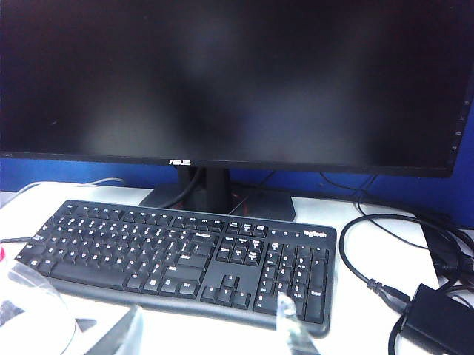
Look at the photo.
how far is the black keyboard located at column 185, row 255 off the gripper centerline, left or right? Answer in m.
0.070 left
Give me the fingertip distance to the large black monitor located at column 221, row 73. Answer in m.
0.294
What depth would a depth sensor at the camera report for the black keyboard located at column 185, row 255? Answer in m.
0.442
